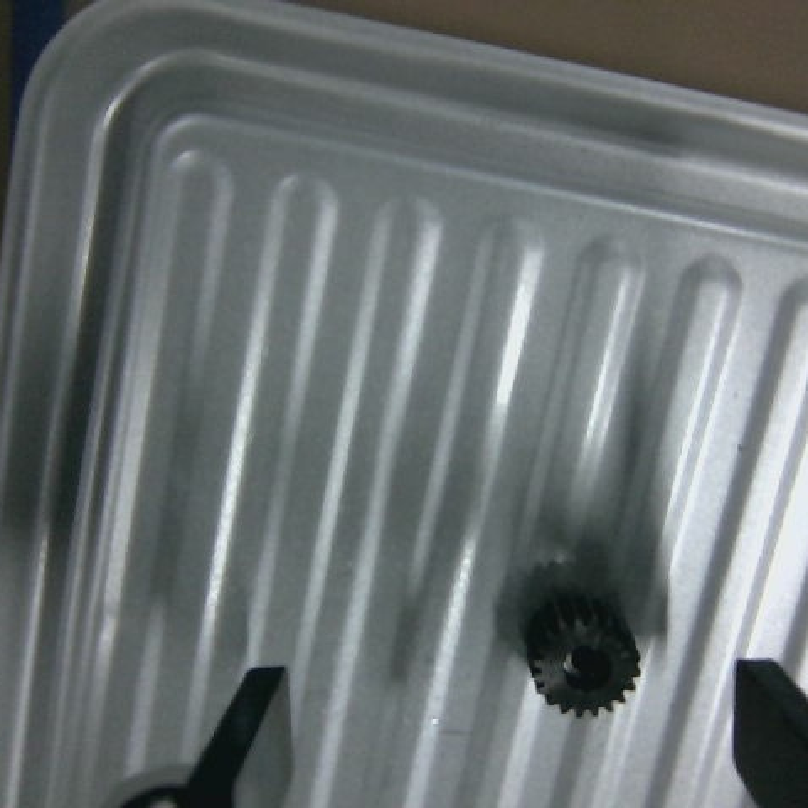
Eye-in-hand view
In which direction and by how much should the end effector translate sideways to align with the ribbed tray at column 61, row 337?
left: 86 millimeters
